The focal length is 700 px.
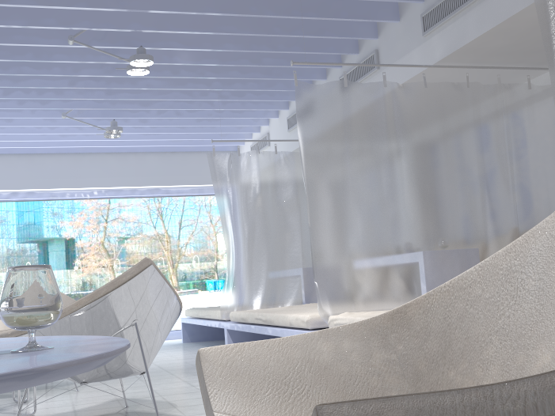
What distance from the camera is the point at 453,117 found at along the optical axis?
4.72m

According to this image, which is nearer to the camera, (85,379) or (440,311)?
(440,311)

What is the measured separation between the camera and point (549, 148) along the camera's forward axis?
16.2ft

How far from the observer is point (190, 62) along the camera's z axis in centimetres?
575

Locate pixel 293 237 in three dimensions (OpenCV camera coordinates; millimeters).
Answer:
(146, 278, 6595)

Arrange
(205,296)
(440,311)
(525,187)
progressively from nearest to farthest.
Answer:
(440,311) < (525,187) < (205,296)

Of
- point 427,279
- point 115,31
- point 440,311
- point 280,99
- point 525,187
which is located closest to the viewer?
point 440,311

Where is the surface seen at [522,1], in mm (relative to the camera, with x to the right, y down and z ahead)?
(1335, -1132, 3920)

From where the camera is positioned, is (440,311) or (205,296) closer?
(440,311)

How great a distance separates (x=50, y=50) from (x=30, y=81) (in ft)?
2.37

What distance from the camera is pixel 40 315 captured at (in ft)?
2.39

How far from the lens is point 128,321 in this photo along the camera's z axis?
124 inches

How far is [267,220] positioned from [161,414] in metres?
3.28

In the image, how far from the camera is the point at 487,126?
4815 millimetres

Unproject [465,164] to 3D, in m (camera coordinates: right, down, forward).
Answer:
(1.23, -0.28, 4.70)

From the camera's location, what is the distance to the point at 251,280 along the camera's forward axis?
6441mm

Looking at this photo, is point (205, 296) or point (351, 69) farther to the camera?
point (205, 296)

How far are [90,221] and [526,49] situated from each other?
746 centimetres

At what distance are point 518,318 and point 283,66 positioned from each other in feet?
16.2

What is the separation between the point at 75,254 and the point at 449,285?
9.52 metres

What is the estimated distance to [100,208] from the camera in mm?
10567

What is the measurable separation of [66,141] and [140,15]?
3.87 metres

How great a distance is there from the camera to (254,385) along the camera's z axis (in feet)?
4.55
